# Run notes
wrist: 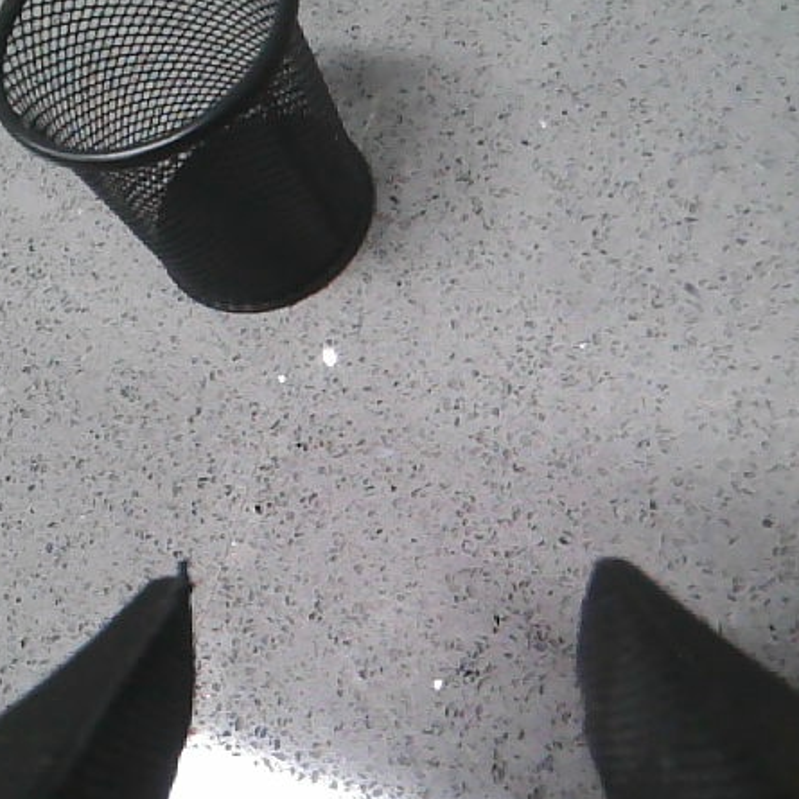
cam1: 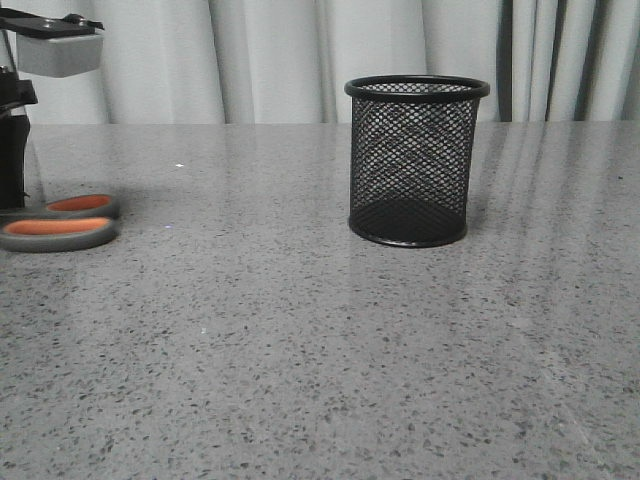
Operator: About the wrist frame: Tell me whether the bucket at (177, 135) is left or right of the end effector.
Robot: left
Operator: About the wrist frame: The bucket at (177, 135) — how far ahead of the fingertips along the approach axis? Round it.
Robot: 0.13 meters
